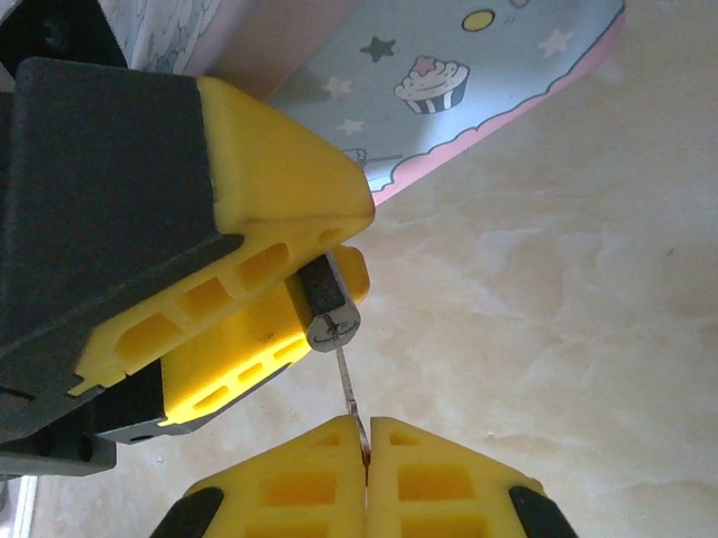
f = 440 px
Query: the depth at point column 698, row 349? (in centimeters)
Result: I'd say 11.1 centimeters.
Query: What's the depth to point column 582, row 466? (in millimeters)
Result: Approximately 122 millimeters.
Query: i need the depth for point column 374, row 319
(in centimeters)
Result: Depth: 17.2 centimeters.
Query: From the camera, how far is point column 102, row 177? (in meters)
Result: I'd say 0.064 meters.
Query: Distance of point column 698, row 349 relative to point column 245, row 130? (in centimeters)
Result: 12.0 centimeters or so.
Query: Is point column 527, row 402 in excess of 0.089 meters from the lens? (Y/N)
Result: Y
